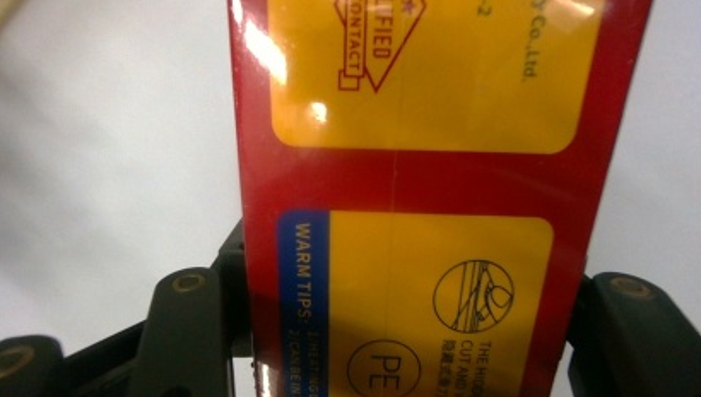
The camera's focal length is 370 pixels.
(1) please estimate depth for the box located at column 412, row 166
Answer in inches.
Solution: That's 2.4 inches.
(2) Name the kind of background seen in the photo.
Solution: A plain, whitish surface
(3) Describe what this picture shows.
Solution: A glossy red package with yellow printed panels sits between the black fingers of a gripper, against a pale background.
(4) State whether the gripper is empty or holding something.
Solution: The gripper is holding something.
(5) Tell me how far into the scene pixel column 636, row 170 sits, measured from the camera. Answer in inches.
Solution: Looks like 8.0 inches.
